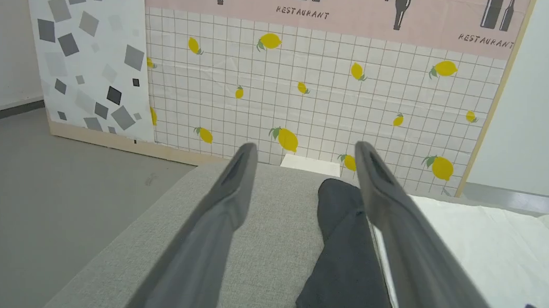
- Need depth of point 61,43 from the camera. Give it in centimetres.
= 105.5
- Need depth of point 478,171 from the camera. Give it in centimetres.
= 105.5
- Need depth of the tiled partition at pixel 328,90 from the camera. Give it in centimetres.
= 89.8
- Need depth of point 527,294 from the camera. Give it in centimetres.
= 26.4
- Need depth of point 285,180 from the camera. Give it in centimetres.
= 47.2
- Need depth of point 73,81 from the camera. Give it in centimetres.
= 113.0
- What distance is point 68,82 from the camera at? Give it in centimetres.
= 113.9
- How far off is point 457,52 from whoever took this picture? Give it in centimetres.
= 75.3
